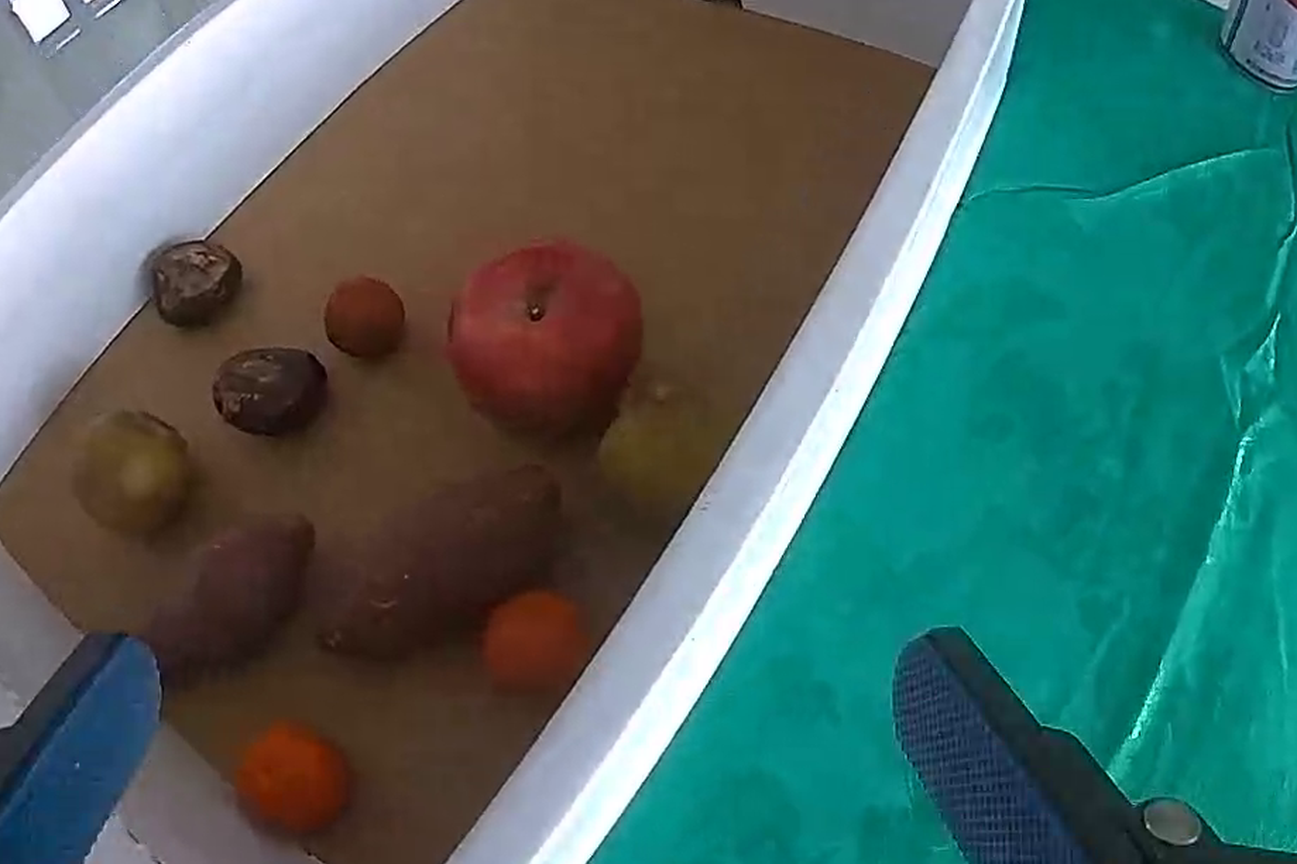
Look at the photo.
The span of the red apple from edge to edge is 6 cm.
